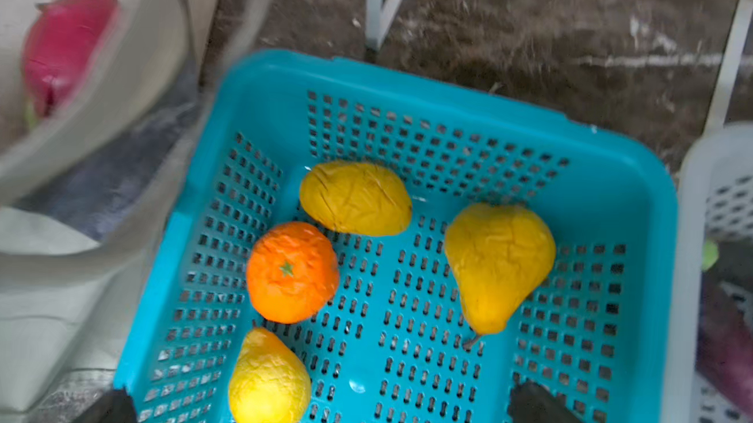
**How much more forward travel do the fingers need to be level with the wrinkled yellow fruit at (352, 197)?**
17.2 cm.

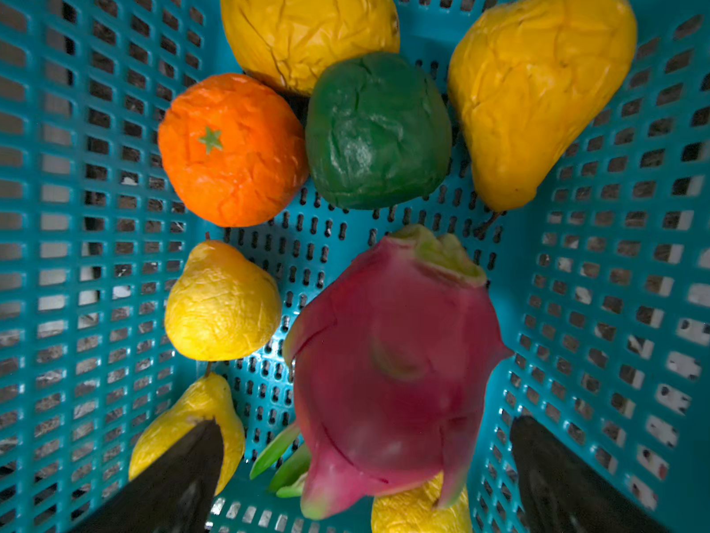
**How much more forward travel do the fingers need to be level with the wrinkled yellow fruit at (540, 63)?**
6.4 cm.

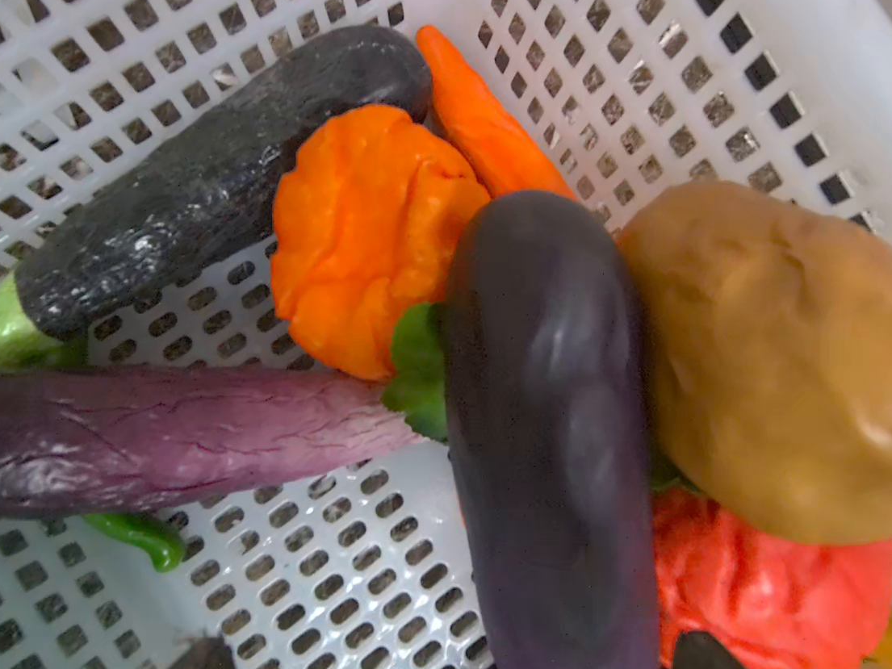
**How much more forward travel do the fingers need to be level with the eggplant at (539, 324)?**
3.5 cm.

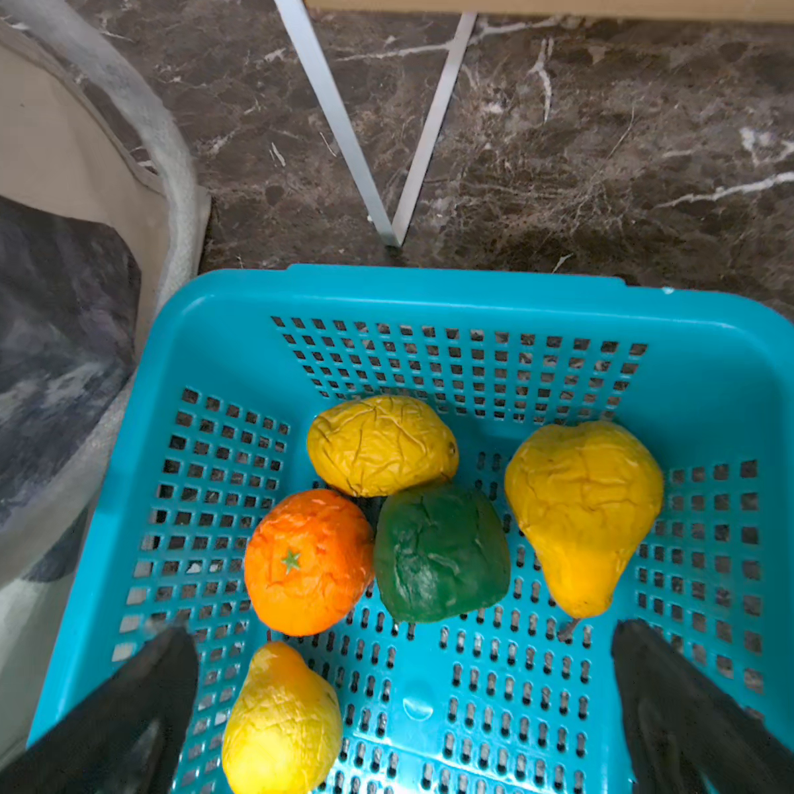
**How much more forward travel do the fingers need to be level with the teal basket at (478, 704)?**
7.4 cm.

